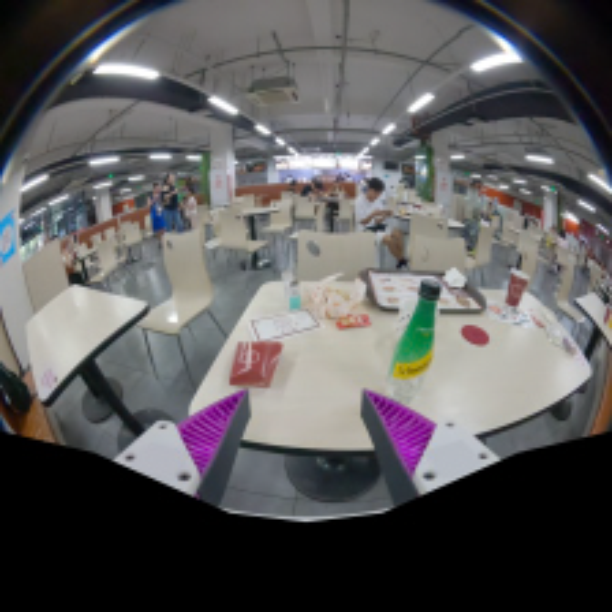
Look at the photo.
Q: Estimate the distance from the camera to the surface at (151, 269).
A: 344.7 cm
Q: Estimate the distance from the camera to the surface at (463, 288).
A: 74.7 cm
Q: Estimate the distance from the camera to the surface at (353, 129).
A: 594.7 cm
Q: Estimate the distance from the camera to the surface at (168, 367).
A: 150.6 cm
Q: Estimate the distance from the camera to the surface at (329, 301).
A: 58.7 cm
Q: Estimate the distance from the camera to the surface at (422, 345).
A: 30.2 cm
Q: Taking 80 cm as the threshold, is the surface at (266, 397) beyond it from the camera?
A: no
Q: Length of the straight line joining the surface at (422, 345) and the surface at (151, 269)?
A: 429.5 cm
